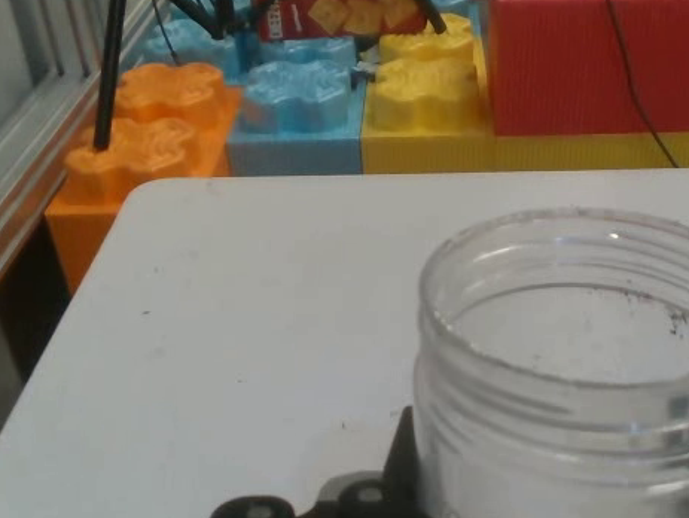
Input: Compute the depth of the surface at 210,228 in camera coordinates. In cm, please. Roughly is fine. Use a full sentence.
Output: Measured from the camera, the surface at 210,228 is 67 centimetres away.
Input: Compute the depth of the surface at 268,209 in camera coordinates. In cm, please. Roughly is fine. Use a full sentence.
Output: Measured from the camera, the surface at 268,209 is 68 centimetres away.
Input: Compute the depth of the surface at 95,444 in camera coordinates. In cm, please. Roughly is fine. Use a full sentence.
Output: Measured from the camera, the surface at 95,444 is 50 centimetres away.
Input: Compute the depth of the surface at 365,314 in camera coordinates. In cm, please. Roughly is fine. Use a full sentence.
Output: Measured from the camera, the surface at 365,314 is 57 centimetres away.
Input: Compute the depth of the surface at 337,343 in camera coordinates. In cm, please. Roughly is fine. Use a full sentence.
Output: Measured from the camera, the surface at 337,343 is 55 centimetres away.
